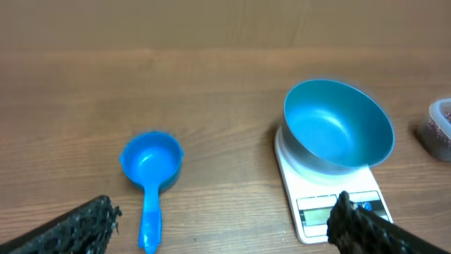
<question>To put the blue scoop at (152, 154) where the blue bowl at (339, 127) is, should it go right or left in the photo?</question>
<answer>right</answer>
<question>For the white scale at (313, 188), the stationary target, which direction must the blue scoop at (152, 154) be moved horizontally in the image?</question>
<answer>right</answer>
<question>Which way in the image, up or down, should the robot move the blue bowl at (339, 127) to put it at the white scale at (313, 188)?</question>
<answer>down</answer>
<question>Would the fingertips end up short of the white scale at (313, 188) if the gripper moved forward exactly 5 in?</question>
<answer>yes</answer>
